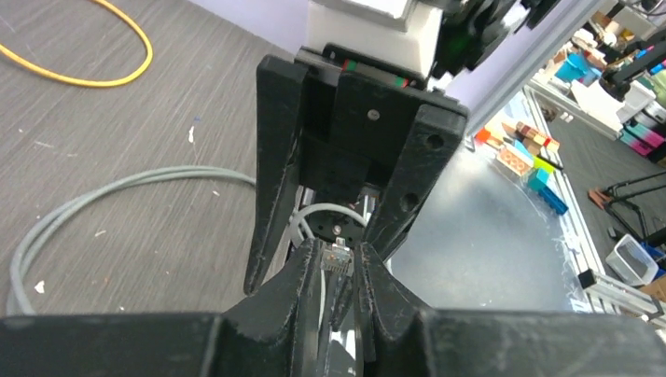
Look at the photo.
Q1. What is the distance between the camera and pixel column 493, row 202?
A1. Roughly 708 mm

Q2. Camera-to-pixel column 205, row 232 range?
A2. Roughly 420 mm

Q3. Find which of pixel column 585, row 302 and pixel column 545, row 93 lies farther from the camera.
A3. Pixel column 545, row 93

Q4. distance from camera to pixel column 87, row 49?
A4. Roughly 503 mm

